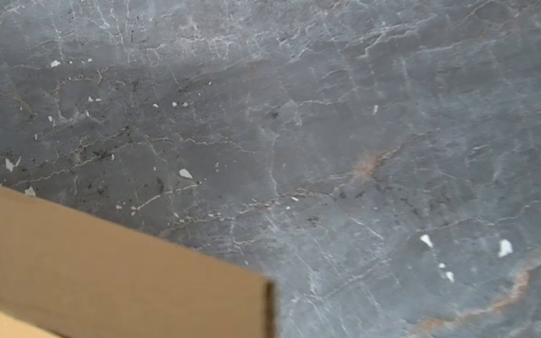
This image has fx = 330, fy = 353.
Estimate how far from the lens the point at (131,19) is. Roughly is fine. 223 millimeters
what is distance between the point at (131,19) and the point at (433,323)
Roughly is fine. 278 millimeters
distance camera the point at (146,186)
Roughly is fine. 209 millimeters
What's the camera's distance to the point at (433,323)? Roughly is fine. 234 millimeters
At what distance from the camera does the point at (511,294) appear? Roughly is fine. 246 millimeters
